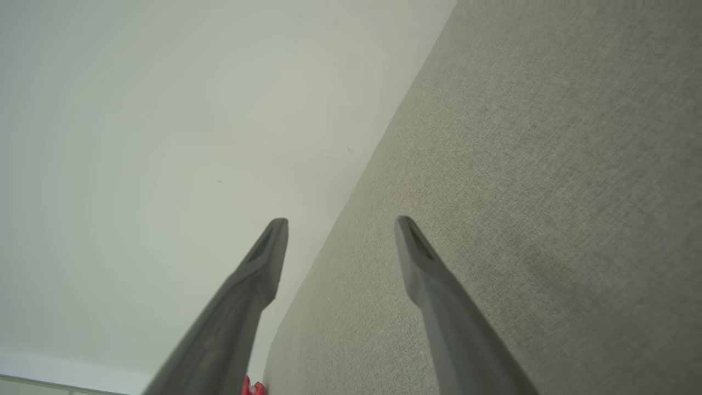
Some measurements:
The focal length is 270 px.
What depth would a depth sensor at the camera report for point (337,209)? Roughly 68.7 centimeters
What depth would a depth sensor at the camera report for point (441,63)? Roughly 30.2 centimeters
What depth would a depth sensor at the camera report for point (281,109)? Roughly 54.7 centimeters
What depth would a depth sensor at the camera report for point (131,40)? Roughly 45.9 centimeters
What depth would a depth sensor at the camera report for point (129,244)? Roughly 70.7 centimeters
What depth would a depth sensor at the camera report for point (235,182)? Roughly 62.9 centimeters
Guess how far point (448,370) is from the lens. Roughly 6.2 centimeters
